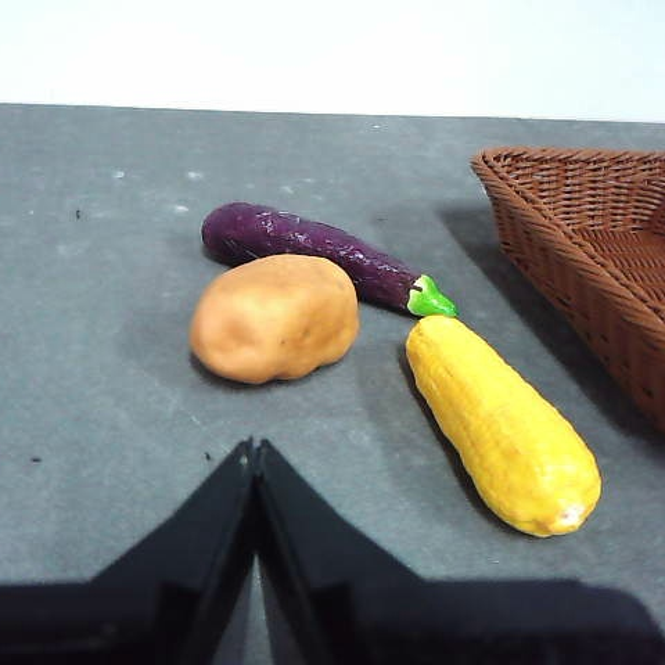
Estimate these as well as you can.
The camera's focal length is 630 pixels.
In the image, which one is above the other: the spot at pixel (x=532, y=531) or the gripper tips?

The gripper tips

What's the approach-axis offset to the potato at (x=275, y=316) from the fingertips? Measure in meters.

About 0.15 m

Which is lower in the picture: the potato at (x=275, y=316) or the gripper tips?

The gripper tips

